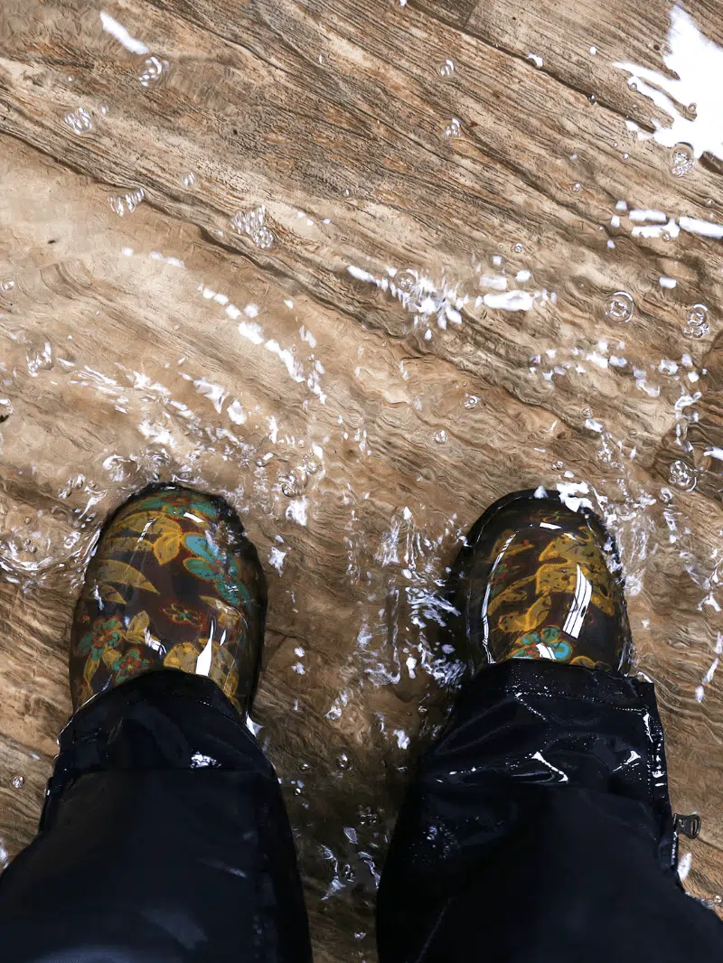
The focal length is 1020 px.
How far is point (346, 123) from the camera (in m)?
0.587
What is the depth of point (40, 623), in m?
0.578
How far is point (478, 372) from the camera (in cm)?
59.1
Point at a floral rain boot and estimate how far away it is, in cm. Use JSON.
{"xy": [171, 597], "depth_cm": 56.2}
